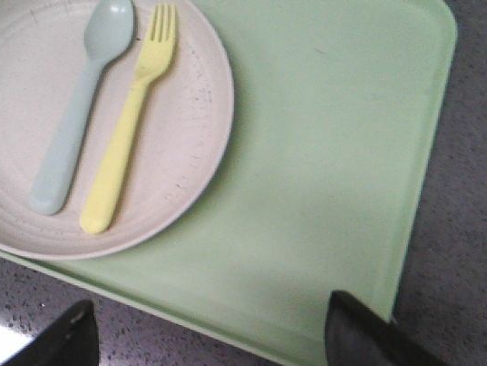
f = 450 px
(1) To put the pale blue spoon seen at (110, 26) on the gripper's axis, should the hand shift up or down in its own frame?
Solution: To aim directly at the pale blue spoon seen at (110, 26), the end effector must shift, in its own frame, up.
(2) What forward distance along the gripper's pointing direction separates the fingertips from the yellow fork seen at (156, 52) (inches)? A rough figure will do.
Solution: About 9in, forward only.
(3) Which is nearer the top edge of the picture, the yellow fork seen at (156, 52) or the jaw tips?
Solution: The yellow fork seen at (156, 52) is nearer the top of the picture than the jaw tips.
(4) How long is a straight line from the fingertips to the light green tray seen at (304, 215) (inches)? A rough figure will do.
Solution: Close to 7in.
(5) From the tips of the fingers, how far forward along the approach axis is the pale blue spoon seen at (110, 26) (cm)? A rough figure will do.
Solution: 23cm.
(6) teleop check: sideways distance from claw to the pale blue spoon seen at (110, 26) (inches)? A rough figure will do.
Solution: For the pale blue spoon seen at (110, 26): 3in to the left.
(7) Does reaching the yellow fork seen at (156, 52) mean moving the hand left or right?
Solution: It's left for the yellow fork seen at (156, 52).
